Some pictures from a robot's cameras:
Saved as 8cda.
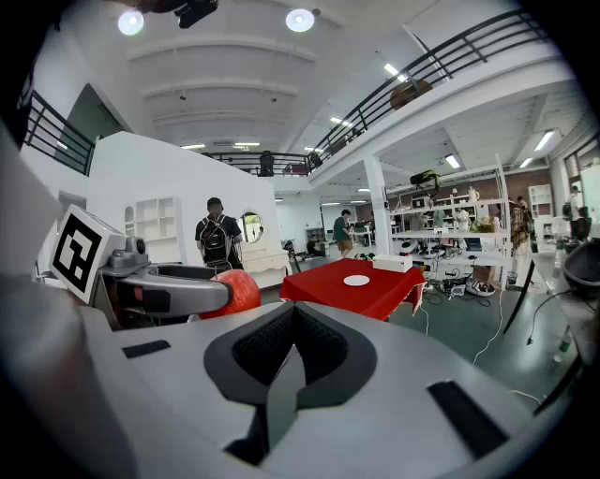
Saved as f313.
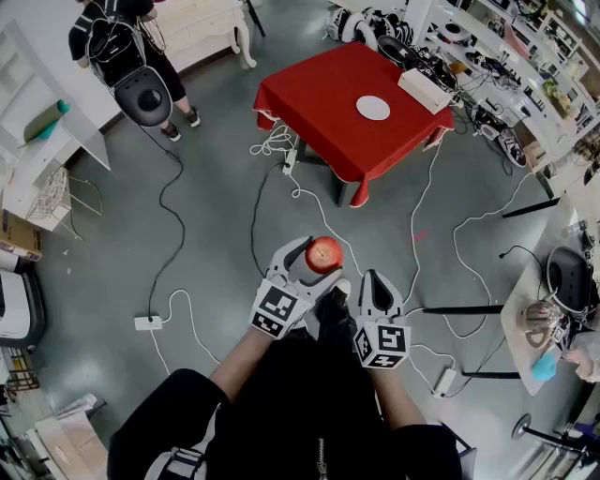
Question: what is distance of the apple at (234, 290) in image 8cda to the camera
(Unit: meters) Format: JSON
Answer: {"estimate_m": 0.14}

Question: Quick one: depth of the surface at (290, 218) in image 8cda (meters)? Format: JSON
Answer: {"estimate_m": 5.53}

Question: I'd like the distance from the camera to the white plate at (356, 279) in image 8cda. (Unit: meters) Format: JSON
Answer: {"estimate_m": 0.82}

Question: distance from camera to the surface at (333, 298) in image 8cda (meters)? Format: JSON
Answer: {"estimate_m": 0.67}

